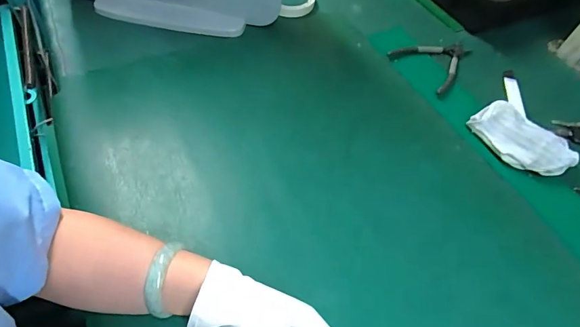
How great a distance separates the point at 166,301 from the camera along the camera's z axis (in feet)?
1.075

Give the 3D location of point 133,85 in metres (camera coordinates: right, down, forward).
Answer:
(-0.232, -0.115, 0.535)

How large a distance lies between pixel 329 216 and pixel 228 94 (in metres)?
0.227

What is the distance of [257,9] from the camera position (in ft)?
2.083

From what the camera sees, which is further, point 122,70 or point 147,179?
point 122,70

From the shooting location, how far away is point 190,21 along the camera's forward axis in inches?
23.82

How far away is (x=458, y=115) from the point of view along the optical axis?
0.581 metres

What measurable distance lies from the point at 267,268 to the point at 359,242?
11.6 cm

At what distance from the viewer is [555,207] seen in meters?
0.517

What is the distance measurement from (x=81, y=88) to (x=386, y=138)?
0.433 meters

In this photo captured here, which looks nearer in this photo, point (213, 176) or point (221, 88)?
point (213, 176)

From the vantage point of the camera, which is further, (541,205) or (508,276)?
(541,205)

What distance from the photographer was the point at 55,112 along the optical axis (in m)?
0.480

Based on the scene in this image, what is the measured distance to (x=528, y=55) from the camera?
27.52 inches

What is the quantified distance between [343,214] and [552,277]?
9.46 inches

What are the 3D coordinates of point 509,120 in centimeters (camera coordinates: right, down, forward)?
(30.0, -6.0, 54.9)

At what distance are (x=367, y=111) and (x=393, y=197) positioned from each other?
13.2 cm

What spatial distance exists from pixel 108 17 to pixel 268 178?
1.297 ft

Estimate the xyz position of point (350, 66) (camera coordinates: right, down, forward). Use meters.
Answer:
(0.092, -0.151, 0.595)

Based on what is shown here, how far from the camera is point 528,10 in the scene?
0.740 meters

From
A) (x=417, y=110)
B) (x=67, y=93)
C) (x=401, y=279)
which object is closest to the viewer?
(x=401, y=279)

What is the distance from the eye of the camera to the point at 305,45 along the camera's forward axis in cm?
61.0

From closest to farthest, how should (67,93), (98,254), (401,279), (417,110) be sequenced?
1. (98,254)
2. (401,279)
3. (67,93)
4. (417,110)
